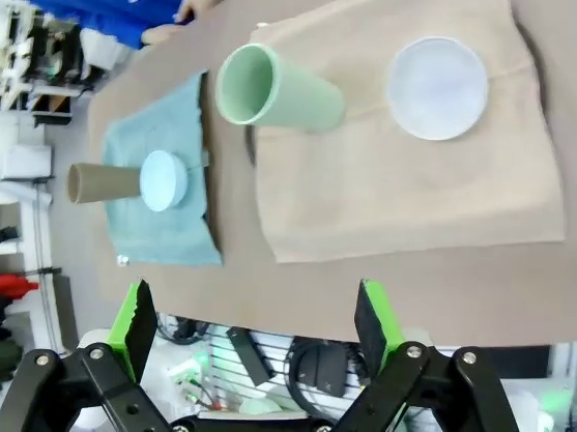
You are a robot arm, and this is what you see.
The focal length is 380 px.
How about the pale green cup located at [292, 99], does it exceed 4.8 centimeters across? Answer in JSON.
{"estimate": true}
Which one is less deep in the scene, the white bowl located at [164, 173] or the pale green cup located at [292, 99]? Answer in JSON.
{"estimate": "pale green cup"}
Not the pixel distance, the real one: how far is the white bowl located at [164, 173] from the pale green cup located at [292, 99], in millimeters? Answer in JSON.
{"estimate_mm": 356}
